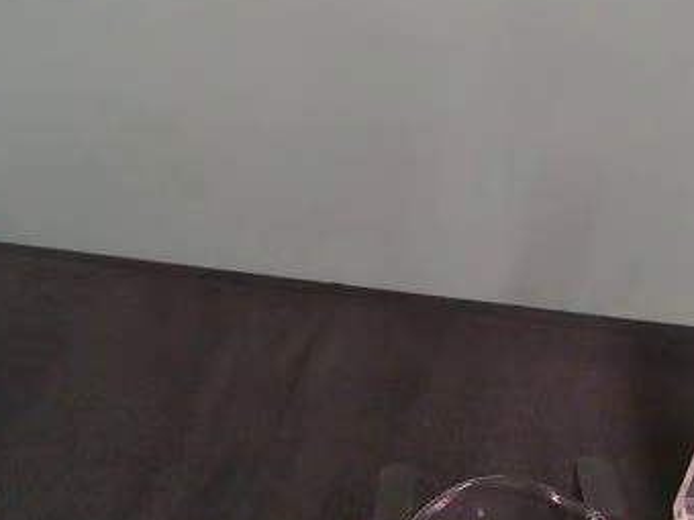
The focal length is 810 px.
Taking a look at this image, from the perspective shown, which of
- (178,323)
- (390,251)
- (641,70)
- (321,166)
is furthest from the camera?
(390,251)

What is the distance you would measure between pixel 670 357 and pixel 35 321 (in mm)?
211

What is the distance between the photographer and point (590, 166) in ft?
1.832

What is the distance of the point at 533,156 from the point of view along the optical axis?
22.21 inches

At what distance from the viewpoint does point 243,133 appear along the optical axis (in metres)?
0.609

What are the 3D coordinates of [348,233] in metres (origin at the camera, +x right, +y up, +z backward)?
(0.002, 0.022, -0.657)

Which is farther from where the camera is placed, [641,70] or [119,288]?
[641,70]

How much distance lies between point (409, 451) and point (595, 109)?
359mm

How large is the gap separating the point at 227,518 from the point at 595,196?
0.425 metres

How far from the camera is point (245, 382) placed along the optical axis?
0.263 m

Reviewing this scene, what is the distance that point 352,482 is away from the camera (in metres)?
0.234

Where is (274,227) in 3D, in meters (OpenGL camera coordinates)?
(-0.057, 0.027, -0.668)

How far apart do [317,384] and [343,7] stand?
1.081 ft

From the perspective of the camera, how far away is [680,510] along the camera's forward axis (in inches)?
8.55

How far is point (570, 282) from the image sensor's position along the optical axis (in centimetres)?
64.4

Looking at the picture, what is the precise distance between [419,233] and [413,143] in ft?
0.288

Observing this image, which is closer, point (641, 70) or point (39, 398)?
point (39, 398)

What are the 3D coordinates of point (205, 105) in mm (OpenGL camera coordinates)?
(-101, 113, -597)

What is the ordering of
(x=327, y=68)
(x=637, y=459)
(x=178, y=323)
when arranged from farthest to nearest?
(x=327, y=68) > (x=178, y=323) > (x=637, y=459)

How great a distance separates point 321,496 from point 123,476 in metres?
0.057

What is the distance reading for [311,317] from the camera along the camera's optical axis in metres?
0.283

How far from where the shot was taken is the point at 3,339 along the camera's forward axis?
0.278m

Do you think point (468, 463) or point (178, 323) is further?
point (178, 323)
